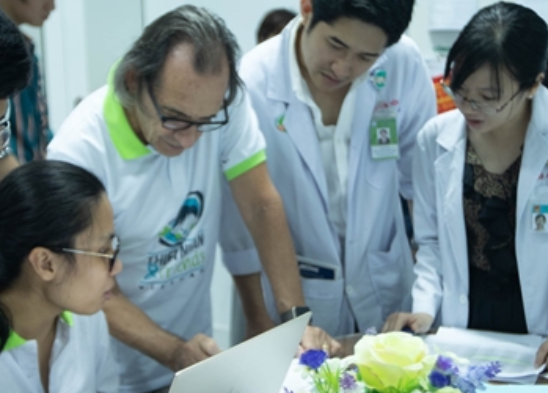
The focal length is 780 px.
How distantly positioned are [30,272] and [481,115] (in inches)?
43.8

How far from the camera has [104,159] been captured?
182 centimetres

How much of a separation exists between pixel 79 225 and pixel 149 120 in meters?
0.35

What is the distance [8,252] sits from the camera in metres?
1.54

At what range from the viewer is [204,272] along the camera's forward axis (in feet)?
6.72

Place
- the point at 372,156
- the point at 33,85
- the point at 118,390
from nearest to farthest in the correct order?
the point at 118,390 → the point at 372,156 → the point at 33,85

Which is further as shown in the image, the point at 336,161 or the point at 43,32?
the point at 43,32

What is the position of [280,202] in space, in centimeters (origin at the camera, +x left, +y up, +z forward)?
(-2, -2, 208)

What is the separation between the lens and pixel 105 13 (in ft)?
13.2

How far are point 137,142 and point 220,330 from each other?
272 cm

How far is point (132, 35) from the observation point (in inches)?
166

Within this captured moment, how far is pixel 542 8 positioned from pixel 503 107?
146cm

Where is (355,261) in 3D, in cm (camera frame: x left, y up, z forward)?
(-24, -20, 234)

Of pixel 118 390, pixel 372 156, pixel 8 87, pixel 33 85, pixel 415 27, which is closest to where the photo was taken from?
pixel 8 87

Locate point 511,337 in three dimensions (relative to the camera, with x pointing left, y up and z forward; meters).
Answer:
(-0.58, -0.34, 1.89)

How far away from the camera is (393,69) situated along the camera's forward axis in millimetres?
2303

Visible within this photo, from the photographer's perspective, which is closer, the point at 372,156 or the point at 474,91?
the point at 474,91

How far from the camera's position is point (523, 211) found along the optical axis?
77.4 inches

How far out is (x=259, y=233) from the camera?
82.3 inches

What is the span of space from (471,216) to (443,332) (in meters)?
0.33

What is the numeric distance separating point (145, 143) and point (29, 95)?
1185 mm

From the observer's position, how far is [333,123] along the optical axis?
7.65 feet

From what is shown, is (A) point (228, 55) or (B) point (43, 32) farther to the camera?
(B) point (43, 32)
